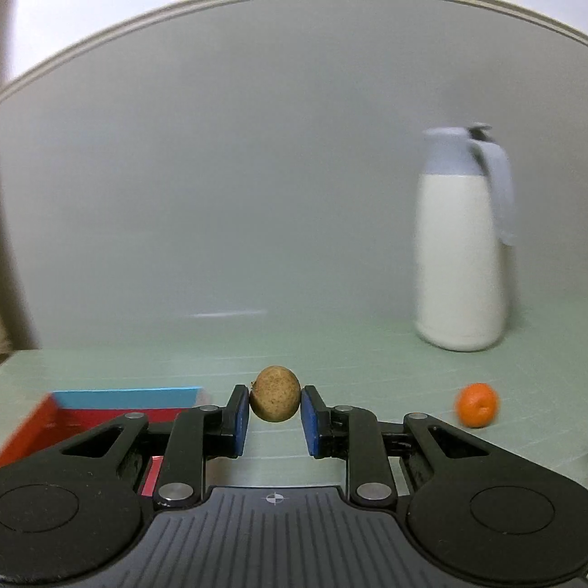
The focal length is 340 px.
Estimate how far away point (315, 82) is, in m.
0.377
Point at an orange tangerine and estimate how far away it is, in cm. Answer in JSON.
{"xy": [477, 404], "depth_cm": 23.2}
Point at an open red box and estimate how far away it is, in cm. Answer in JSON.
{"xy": [95, 410], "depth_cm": 27.2}
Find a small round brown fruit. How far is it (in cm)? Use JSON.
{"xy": [276, 394], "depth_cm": 14.0}
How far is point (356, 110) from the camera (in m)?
0.385
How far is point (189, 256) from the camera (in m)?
0.479
